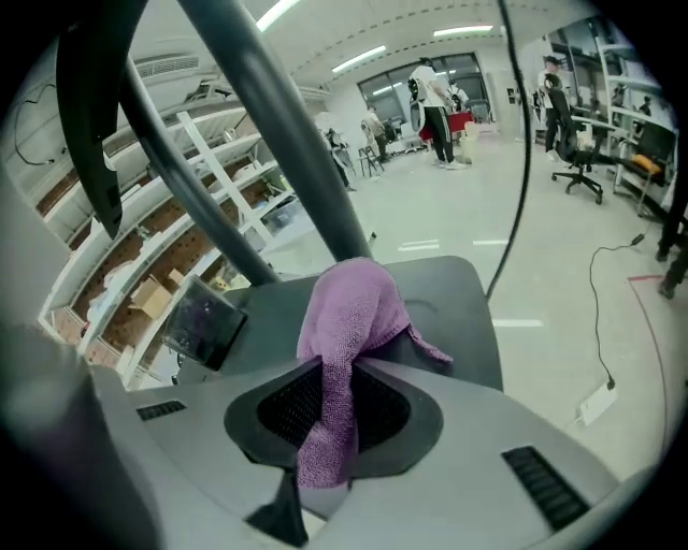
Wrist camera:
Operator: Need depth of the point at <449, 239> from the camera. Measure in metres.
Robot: The camera is 1.003 m from the point at <449, 239>.
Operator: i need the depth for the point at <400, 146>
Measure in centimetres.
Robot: I'd say 391.2 cm.
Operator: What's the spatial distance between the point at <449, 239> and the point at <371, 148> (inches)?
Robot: Close to 125.8 in.
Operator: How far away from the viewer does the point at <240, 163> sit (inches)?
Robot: The depth is 76.7 in.
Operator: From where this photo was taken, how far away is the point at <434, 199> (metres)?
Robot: 1.464 m.
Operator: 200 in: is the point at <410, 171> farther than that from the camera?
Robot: no
